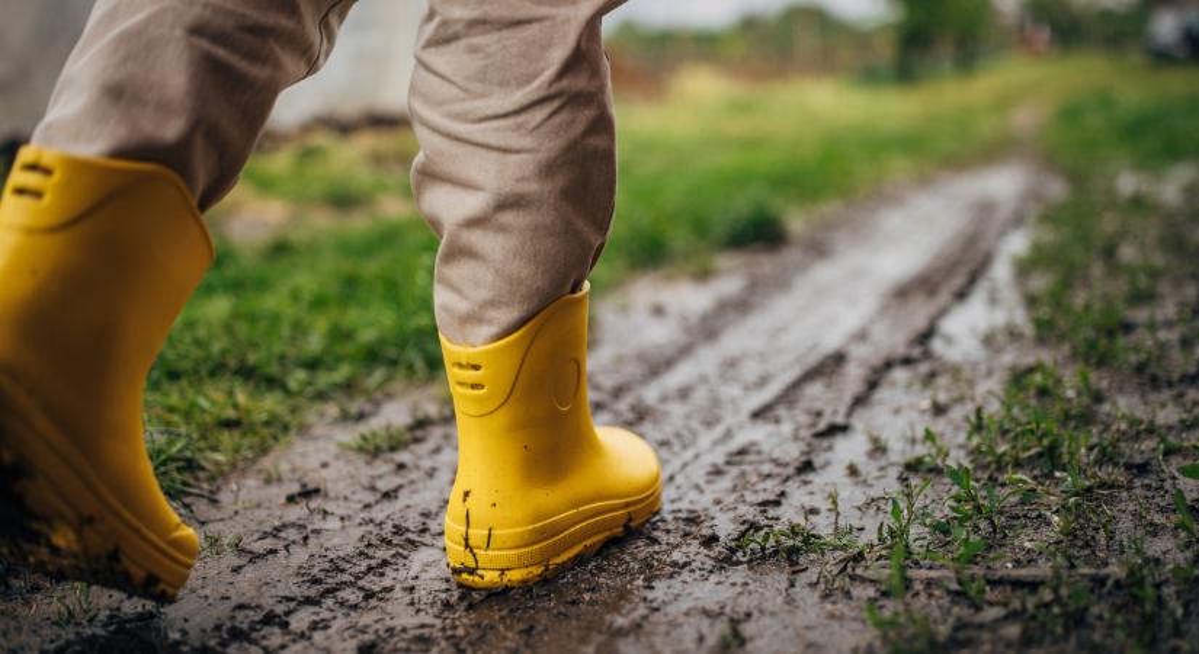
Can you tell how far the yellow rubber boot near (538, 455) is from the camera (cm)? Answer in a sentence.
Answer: It's about 83.0 cm away.
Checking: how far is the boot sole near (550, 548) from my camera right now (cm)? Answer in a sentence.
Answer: It's about 82.4 cm away.
